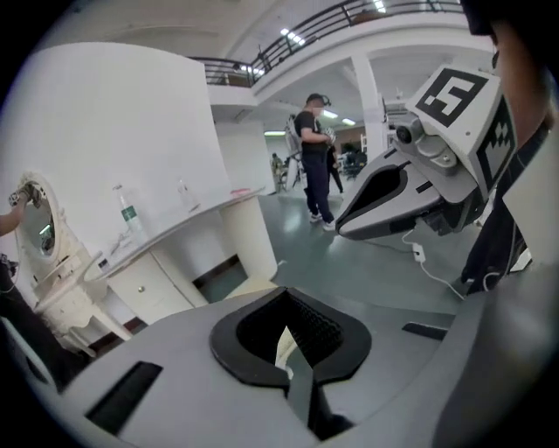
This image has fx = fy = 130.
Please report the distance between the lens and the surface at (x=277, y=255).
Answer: 1.39 meters
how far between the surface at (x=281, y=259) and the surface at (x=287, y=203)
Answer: 1.93 meters
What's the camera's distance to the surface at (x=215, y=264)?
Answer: 1.23 meters
